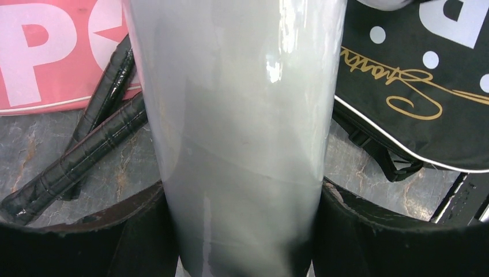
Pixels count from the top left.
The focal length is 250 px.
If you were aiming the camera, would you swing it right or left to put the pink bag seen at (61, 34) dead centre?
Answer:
left
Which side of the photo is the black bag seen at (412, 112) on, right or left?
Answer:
right
